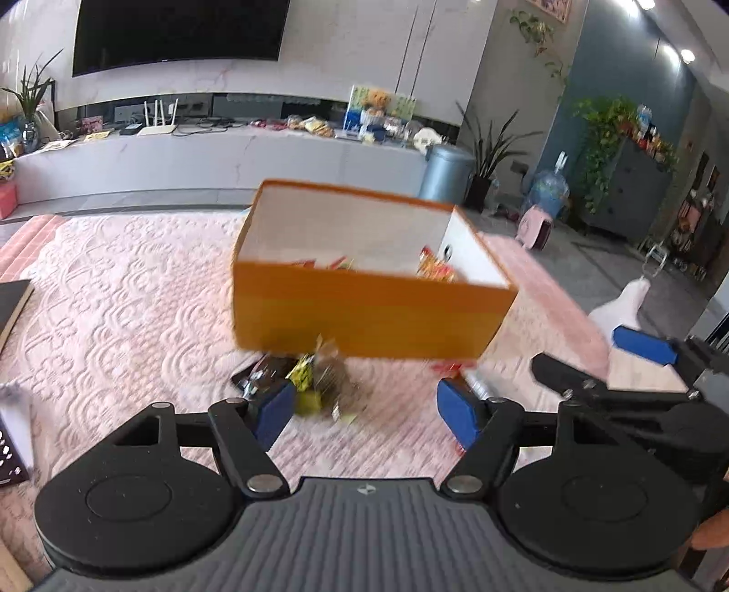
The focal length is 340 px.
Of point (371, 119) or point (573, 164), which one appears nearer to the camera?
point (371, 119)

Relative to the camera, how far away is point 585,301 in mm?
1503

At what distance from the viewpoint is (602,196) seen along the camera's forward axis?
211.8cm

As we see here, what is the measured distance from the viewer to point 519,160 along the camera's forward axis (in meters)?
2.138

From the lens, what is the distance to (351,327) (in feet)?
1.100

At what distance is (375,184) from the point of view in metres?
1.767

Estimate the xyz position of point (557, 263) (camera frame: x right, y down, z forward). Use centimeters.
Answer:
(111.5, -24.4, 175.3)

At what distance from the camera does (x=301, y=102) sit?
63.98 inches

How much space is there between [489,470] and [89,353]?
403mm

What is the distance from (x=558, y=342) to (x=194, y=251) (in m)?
0.586

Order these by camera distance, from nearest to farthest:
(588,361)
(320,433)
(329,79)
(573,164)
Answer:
1. (320,433)
2. (588,361)
3. (329,79)
4. (573,164)

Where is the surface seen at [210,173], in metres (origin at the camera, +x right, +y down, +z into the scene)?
(-0.792, -0.669, 1.491)

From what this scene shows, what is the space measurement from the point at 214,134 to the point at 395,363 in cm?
153.8

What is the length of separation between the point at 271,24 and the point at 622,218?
9.979 ft

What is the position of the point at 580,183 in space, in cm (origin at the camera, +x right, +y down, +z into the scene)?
(171.3, -98.3, 220.4)

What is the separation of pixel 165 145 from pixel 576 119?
2.674 metres

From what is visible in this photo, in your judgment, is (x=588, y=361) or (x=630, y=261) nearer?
(x=588, y=361)

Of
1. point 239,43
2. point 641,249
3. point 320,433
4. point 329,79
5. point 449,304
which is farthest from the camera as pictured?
point 641,249

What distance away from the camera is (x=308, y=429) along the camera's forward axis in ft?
0.970

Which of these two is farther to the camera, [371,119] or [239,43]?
[371,119]

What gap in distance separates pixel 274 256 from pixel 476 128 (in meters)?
1.954

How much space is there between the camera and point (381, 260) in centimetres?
53.5

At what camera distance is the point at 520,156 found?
2.127 metres
